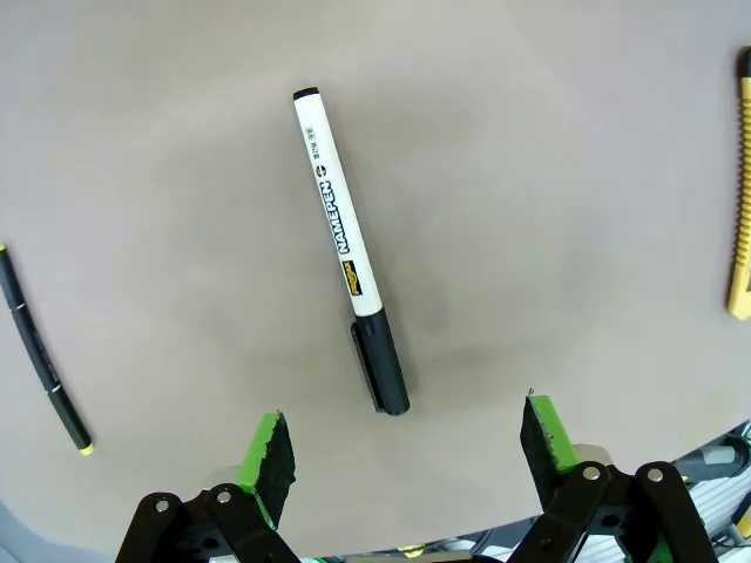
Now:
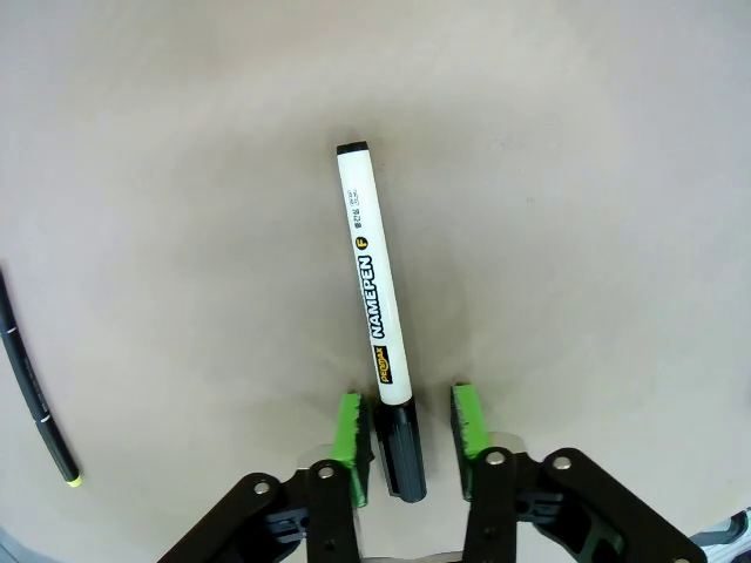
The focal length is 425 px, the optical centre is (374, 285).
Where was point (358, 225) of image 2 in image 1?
[317, 156]
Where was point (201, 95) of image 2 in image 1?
[177, 69]
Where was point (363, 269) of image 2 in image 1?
[324, 193]
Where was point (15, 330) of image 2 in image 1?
[24, 306]
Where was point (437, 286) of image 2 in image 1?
[391, 204]
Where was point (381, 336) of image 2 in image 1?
[347, 251]
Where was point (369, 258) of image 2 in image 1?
[328, 183]
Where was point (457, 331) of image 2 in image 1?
[415, 243]
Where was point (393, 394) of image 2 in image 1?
[364, 305]
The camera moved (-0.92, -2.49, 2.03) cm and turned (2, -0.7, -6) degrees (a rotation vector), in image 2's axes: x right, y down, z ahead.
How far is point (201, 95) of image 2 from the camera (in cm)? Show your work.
In image 1: (177, 69)
Lens distortion: too large to triangulate
Depth by eye ≈ 12.4 cm
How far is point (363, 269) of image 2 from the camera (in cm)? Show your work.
In image 1: (324, 193)
Lens distortion: small
Without the rotation = (324, 193) rotated by (-2, 0.7, 6) degrees = (339, 204)
Parallax in y = 204 - 269 = -65 px
Pixels from centre = 204 - 285 = -81 px
Depth = (focal length * move down - pixels from centre * move ahead) / parallax = (425 * (-2.49) - (-81) * 2.03) / (-65) = (-1058.25 - (-164.43)) / (-65) = -893.82 / (-65) = 13.8 cm
